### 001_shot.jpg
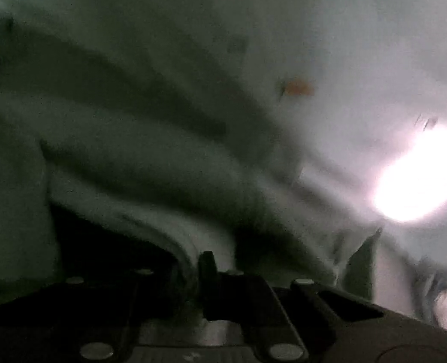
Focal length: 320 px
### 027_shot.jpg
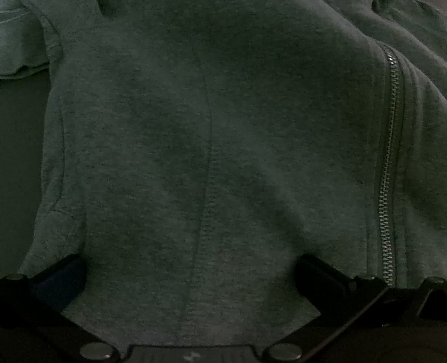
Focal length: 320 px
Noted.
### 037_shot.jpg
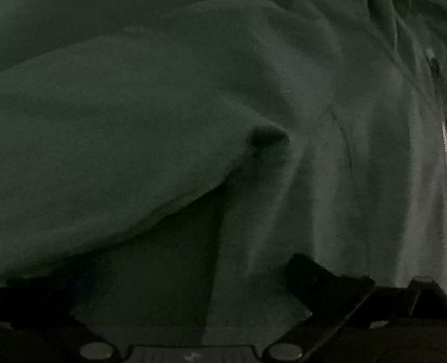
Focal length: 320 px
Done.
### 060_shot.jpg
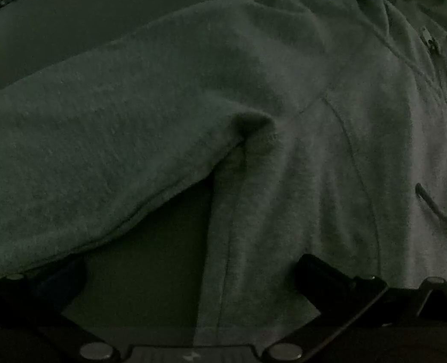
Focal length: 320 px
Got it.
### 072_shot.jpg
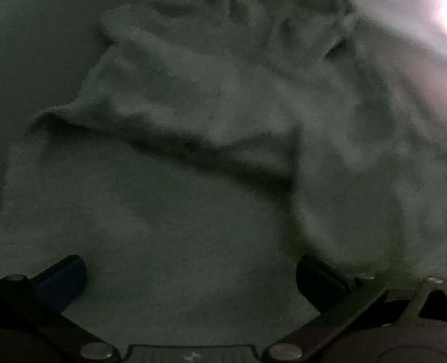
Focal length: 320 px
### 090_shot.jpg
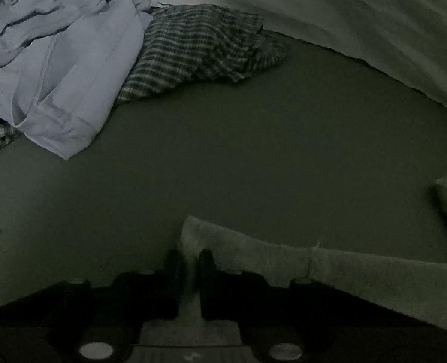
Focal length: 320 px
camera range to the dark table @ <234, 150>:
23.9 centimeters
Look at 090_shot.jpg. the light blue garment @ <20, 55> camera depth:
21.0 centimeters
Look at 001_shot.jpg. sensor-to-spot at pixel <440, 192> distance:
56.5 centimeters
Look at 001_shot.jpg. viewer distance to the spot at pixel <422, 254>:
75.6 centimeters
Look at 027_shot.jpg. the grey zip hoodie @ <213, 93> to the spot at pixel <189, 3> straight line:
5.9 centimeters
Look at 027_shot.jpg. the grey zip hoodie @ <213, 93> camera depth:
15.2 centimeters
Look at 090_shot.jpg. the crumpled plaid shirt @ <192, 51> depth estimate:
28.0 centimeters
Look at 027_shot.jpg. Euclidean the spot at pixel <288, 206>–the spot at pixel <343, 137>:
4.7 centimeters
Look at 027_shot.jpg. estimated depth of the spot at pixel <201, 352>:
6.1 centimeters
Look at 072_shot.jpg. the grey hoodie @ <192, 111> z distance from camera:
19.5 centimeters
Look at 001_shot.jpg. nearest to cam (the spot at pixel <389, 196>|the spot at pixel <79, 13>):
the spot at pixel <79, 13>
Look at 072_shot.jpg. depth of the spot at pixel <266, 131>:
19.8 centimeters
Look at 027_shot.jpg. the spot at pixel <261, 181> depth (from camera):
14.0 centimeters
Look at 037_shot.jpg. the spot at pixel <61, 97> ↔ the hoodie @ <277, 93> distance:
13.6 centimeters
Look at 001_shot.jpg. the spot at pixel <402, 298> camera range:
58.9 centimeters
